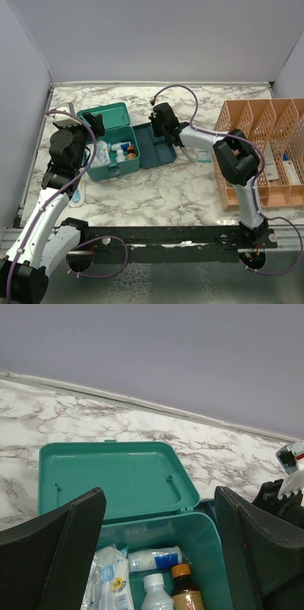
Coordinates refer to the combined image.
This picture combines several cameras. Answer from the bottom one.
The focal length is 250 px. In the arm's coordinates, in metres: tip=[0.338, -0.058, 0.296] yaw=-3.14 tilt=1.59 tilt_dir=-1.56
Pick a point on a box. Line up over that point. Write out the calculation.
Box: at (210, 537)
Spot straight below the gripper: (111, 583)
Offset right in the image ≈ 0.121 m
Offset up in the image ≈ 0.060 m
Image right, in the arm's axes = (cos(yaw), sin(yaw)) = (cos(-3.14), sin(-3.14)) = (-1.000, -0.002)
Image up, in the arm's axes = (-sin(yaw), cos(yaw)) = (0.002, -1.000)
Move = offset right × image right + offset up × image up = 0.121 × (-1.000, -0.002) + 0.060 × (0.002, -1.000) = (-0.121, -0.060) m
Target = tip + move = (0.338, -0.058) + (-0.121, -0.060) = (0.217, -0.118) m
Distance to move = √((-0.121)² + (-0.060)²) = 0.135 m
Lined up before the move (within 0.02 m)? 0.135 ≥ 0.02, so no
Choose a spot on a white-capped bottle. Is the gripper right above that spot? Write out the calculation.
White-capped bottle: at (155, 594)
Spot straight below the gripper: (111, 583)
Offset right in the image ≈ 0.065 m
Offset up in the image ≈ 0.001 m
Image right, in the arm's axes = (cos(yaw), sin(yaw)) = (cos(-3.14), sin(-3.14)) = (-1.000, -0.002)
Image up, in the arm's axes = (-sin(yaw), cos(yaw)) = (0.002, -1.000)
Move = offset right × image right + offset up × image up = 0.065 × (-1.000, -0.002) + 0.001 × (0.002, -1.000) = (-0.065, -0.001) m
Target = tip + move = (0.338, -0.058) + (-0.065, -0.001) = (0.273, -0.059) m
Distance to move = √((-0.065)² + (-0.001)²) = 0.065 m
Lined up (within 0.02 m)? 0.065 ≥ 0.02, so no
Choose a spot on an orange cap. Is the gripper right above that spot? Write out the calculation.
Orange cap: at (181, 570)
Spot straight below the gripper: (111, 583)
Offset right in the image ≈ 0.105 m
Offset up in the image ≈ 0.037 m
Image right, in the arm's axes = (cos(yaw), sin(yaw)) = (cos(-3.14), sin(-3.14)) = (-1.000, -0.002)
Image up, in the arm's axes = (-sin(yaw), cos(yaw)) = (0.002, -1.000)
Move = offset right × image right + offset up × image up = 0.105 × (-1.000, -0.002) + 0.037 × (0.002, -1.000) = (-0.105, -0.037) m
Target = tip + move = (0.338, -0.058) + (-0.105, -0.037) = (0.233, -0.095) m
Distance to move = √((-0.105)² + (-0.037)²) = 0.111 m
Lined up (within 0.02 m)? 0.111 ≥ 0.02, so no
